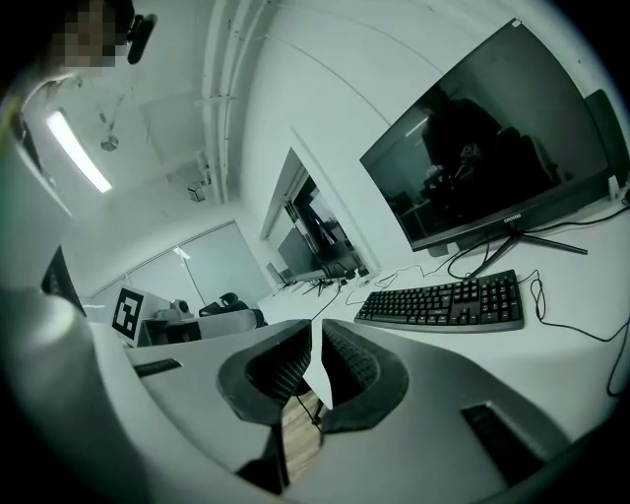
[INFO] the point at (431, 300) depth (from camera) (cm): 29.9
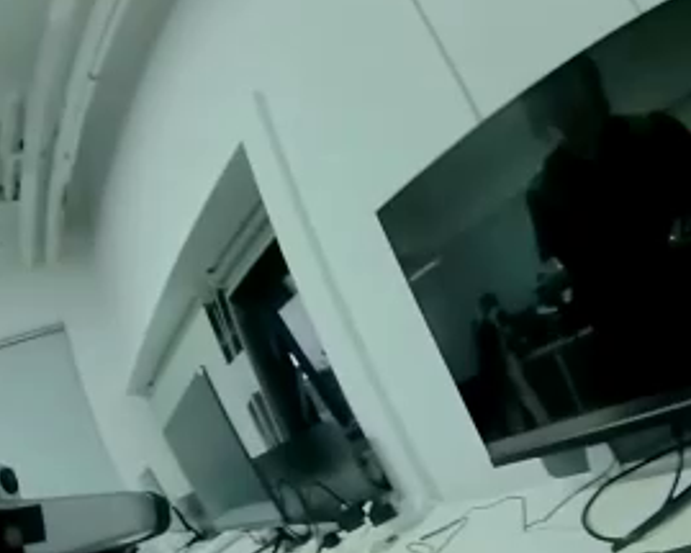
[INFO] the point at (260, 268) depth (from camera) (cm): 159.0
